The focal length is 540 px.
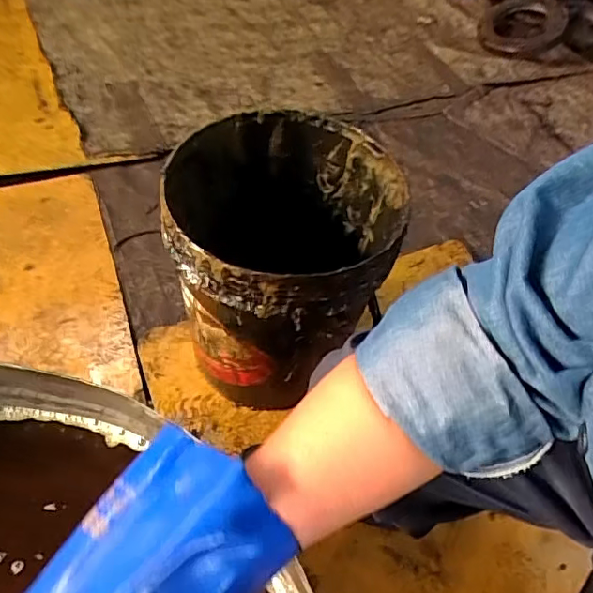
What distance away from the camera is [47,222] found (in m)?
0.986

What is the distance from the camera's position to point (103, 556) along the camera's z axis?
0.823ft

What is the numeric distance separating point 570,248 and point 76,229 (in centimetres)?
90.2

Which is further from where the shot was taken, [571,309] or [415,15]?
[415,15]

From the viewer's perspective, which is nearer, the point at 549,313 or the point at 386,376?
the point at 549,313

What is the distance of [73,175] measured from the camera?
1.020m

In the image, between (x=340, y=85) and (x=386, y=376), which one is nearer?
(x=386, y=376)

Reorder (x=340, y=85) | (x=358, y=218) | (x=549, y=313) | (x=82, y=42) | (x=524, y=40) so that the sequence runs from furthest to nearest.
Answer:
1. (x=524, y=40)
2. (x=82, y=42)
3. (x=340, y=85)
4. (x=358, y=218)
5. (x=549, y=313)

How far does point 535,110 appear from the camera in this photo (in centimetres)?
128.6

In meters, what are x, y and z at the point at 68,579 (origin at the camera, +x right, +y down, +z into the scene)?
(-0.107, 0.133, 0.247)

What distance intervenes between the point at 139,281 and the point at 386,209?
45.3 cm

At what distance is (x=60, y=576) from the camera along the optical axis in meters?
0.250

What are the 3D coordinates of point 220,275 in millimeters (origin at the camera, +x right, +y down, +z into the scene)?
(-80, -22, 566)

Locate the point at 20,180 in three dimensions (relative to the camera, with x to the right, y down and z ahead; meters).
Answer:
(-0.527, -0.221, 1.024)

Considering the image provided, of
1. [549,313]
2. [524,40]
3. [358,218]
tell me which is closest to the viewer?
[549,313]

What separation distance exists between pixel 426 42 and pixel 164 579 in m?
1.407

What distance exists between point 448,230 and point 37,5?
3.938 feet

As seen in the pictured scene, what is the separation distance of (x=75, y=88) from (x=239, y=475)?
1.159 meters

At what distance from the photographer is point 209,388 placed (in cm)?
82.1

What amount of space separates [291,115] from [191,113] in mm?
481

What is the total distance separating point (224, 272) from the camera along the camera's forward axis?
0.559 meters

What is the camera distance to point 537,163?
4.148 feet

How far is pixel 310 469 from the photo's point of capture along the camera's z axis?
280 mm
